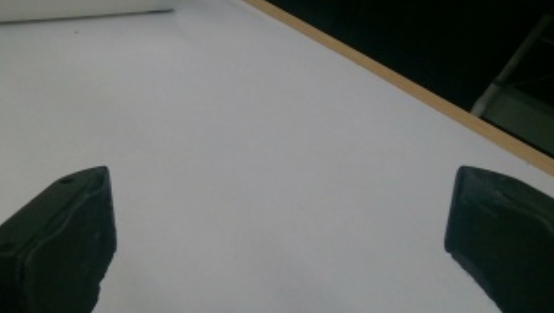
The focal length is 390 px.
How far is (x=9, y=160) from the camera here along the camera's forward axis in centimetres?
20.1

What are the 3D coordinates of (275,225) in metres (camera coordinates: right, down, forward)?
(-0.002, 0.040, 0.224)

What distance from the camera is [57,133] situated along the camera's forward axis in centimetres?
22.7

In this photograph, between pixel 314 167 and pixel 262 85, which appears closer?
pixel 314 167

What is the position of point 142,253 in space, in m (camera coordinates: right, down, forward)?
(-0.066, 0.048, 0.183)

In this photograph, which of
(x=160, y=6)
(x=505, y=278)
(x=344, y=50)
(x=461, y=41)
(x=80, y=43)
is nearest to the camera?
(x=505, y=278)

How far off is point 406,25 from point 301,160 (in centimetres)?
155.6

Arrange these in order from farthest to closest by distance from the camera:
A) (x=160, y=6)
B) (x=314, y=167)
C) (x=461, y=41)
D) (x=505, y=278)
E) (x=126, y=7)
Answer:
(x=461, y=41) > (x=160, y=6) > (x=126, y=7) > (x=314, y=167) > (x=505, y=278)

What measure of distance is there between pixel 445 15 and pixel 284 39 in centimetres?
145.0

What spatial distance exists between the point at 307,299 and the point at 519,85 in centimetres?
167.2

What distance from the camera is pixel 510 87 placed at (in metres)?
1.56

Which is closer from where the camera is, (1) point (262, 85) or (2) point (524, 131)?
(1) point (262, 85)

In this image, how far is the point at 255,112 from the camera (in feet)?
1.03

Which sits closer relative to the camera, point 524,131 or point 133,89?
point 133,89

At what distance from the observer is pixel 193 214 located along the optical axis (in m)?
0.21

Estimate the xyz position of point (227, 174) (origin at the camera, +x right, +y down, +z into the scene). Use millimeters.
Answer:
(-32, 11, 246)

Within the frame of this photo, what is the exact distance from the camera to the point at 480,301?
0.748ft

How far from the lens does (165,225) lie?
0.656 ft

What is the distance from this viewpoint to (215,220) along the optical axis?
0.700 ft

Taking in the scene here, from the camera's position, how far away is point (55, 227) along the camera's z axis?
0.214 ft

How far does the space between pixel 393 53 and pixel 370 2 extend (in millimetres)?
312

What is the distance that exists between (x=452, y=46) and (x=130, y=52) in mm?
1676

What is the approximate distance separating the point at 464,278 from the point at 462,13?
1.66m
